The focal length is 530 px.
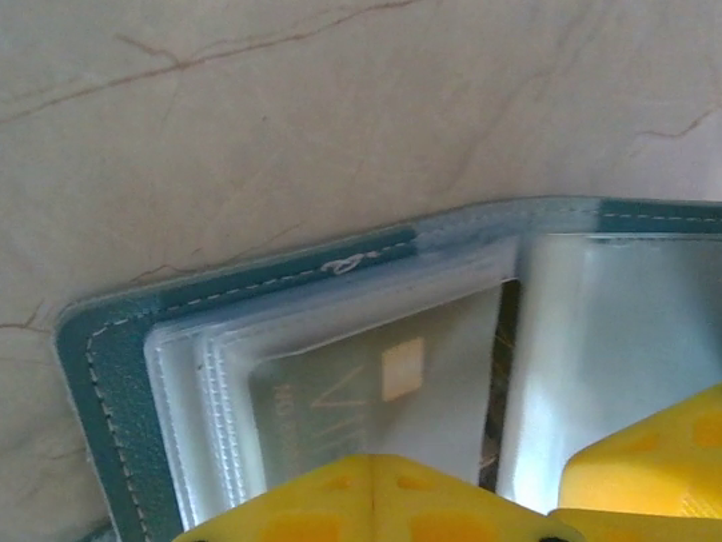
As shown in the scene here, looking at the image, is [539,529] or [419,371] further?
[419,371]

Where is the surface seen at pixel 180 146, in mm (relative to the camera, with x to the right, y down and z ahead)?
(-24, -17, 71)

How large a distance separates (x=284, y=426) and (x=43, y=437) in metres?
0.04

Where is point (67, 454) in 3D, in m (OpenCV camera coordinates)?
(-0.044, 0.028, 0.078)

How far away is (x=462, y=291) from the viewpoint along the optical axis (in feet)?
0.32

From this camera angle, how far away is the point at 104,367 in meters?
0.07

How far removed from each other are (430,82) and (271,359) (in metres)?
0.05

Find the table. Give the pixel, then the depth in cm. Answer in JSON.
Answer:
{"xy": [351, 96], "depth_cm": 8.2}

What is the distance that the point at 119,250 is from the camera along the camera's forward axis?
0.236ft

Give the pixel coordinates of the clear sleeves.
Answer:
(204, 405)

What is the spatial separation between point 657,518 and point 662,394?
4.2cm

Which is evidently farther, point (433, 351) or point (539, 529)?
point (433, 351)

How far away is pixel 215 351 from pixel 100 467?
2.5cm

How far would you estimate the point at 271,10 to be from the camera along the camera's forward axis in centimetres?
7.1

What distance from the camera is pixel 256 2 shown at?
0.07 metres

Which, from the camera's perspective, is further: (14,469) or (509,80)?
(509,80)

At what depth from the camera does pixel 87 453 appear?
8.0 centimetres

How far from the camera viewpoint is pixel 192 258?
78 millimetres

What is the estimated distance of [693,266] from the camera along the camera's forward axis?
0.10 metres
